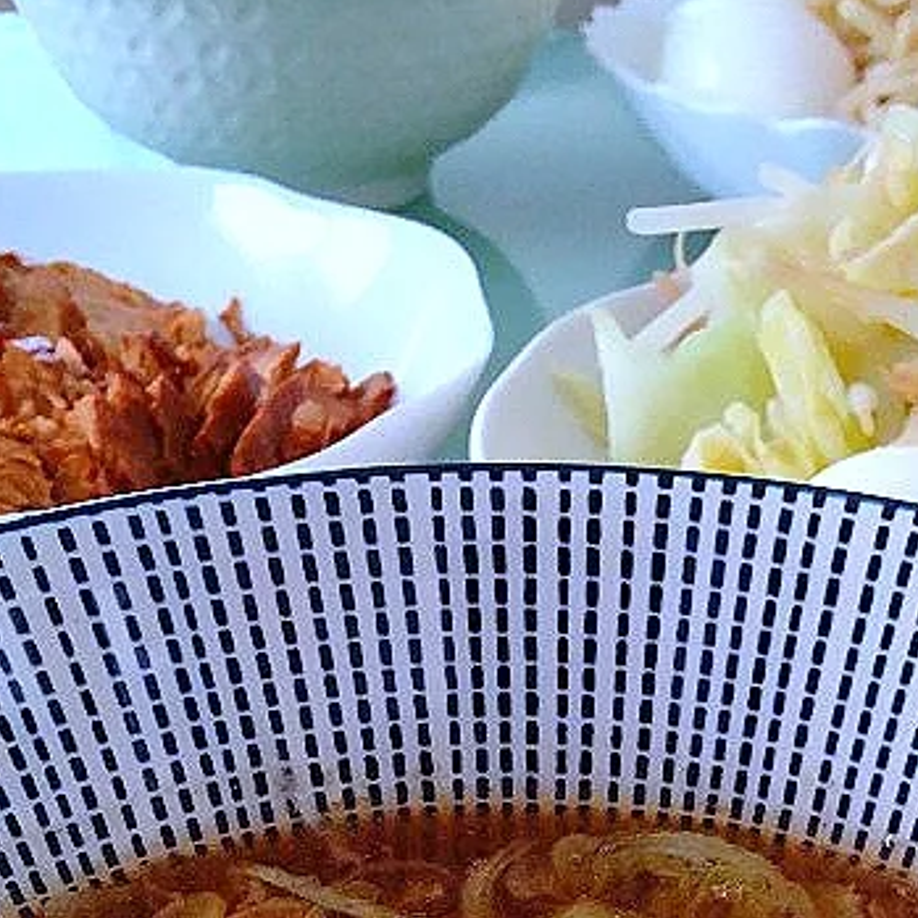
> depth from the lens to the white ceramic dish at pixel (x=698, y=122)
73.2cm
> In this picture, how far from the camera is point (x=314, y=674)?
50.9cm
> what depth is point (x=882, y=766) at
50.8cm
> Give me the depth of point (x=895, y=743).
50.7cm
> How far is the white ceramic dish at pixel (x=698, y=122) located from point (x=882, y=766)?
27.4cm
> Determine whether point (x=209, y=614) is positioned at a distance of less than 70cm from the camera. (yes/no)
Yes
